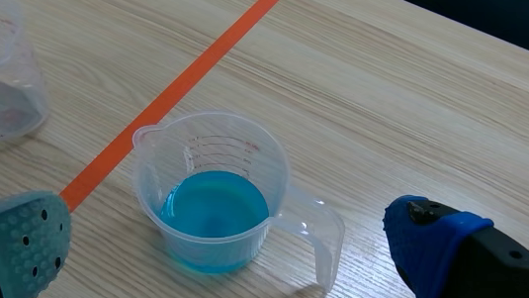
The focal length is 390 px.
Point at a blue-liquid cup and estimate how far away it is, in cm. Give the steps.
Pixel: (204, 142)
Endpoints: (223, 271), (250, 119)
Size in the image = sqrt((250 - 223)^2 + (271 - 119)^2) = 154 px
Actual size ≈ 10.9 cm
Distance from the camera = focal length * actual size / size in the image = 390 * 10.9 / 154 = 27.6 cm
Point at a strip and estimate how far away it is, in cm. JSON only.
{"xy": [78, 189], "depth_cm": 31.2}
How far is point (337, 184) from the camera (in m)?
0.337
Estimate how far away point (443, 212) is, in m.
0.091
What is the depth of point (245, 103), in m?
0.374
